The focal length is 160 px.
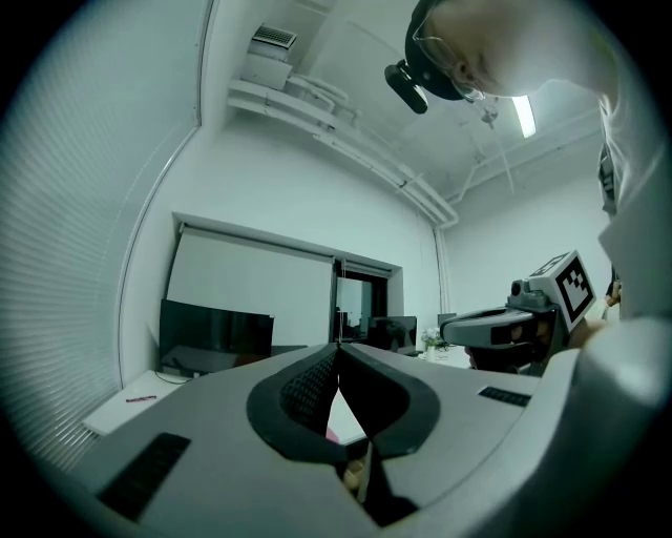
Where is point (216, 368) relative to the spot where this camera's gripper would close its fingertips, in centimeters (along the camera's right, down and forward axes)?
(-67.6, 50.7, 56.1)

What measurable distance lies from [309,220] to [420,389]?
4.675 ft

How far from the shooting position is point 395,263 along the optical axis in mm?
1868

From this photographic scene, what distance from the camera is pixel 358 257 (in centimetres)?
165.7

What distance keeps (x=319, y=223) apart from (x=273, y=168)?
69.5 centimetres

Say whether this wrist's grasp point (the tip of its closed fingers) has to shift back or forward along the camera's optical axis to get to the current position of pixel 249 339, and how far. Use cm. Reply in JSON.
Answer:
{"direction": "forward", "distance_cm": 66.6}

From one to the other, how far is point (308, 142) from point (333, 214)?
102.4 cm

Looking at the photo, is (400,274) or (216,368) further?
(400,274)

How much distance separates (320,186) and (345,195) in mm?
309

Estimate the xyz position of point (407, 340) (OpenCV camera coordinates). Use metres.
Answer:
(0.700, 0.723, 1.411)

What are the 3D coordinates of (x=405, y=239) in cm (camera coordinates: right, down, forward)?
(96.8, -40.5, 210.9)

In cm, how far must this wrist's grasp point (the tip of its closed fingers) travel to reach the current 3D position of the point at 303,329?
131.4

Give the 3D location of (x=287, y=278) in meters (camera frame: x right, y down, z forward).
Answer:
(-0.422, 0.095, 1.312)

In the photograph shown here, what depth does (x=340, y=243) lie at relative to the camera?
1.49 m

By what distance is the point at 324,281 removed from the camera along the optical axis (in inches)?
58.99

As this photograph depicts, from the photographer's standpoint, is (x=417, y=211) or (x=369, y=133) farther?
(x=417, y=211)

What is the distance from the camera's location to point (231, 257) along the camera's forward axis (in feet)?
3.66

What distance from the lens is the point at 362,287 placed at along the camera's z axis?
192.4cm

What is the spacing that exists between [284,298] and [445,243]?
3060 millimetres

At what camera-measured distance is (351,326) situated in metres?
1.74

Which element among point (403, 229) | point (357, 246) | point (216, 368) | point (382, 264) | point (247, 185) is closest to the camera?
point (216, 368)

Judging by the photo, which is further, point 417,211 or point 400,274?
point 417,211

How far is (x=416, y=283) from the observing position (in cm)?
203.2

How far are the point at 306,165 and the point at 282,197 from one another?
527 millimetres

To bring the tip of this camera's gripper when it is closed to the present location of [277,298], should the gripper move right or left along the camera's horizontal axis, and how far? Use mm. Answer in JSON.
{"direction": "left", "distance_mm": 491}

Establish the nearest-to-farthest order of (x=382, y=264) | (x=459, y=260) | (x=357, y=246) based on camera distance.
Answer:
(x=357, y=246) < (x=382, y=264) < (x=459, y=260)

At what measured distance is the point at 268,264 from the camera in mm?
1253
